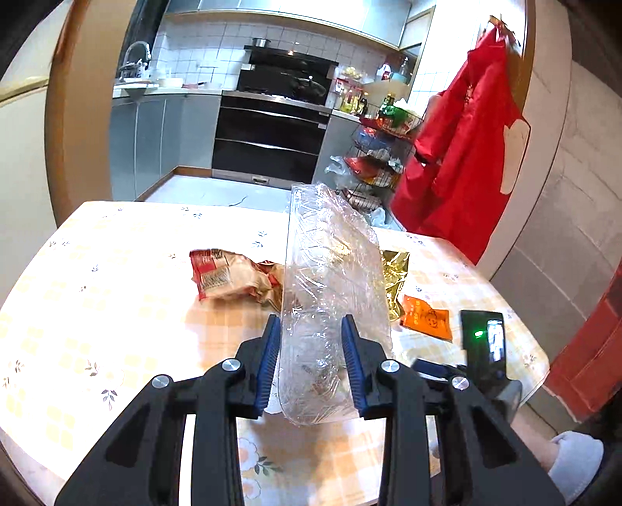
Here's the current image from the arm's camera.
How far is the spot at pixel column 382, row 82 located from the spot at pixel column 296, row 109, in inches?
29.6

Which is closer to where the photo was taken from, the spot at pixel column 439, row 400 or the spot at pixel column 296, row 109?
spot at pixel column 439, row 400

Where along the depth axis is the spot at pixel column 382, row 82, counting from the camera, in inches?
58.2

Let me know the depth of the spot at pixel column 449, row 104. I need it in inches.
23.4

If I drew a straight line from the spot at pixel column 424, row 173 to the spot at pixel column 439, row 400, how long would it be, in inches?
36.2

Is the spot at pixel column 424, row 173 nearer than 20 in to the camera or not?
Nope

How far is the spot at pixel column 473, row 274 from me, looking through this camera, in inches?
24.3

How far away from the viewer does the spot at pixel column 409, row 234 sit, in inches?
28.1

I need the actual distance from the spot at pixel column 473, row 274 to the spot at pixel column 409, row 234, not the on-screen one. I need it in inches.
9.8

